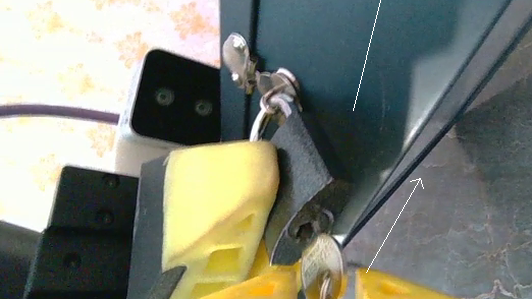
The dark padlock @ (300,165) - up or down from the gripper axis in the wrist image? Up.
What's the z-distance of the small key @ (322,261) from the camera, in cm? About 9.5 cm.
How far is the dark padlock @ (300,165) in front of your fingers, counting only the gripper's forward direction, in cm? About 1.7 cm.
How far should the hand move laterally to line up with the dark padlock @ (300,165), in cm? Left 0.7 cm.
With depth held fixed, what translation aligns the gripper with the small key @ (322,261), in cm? Left 0.1 cm and up 0.4 cm.
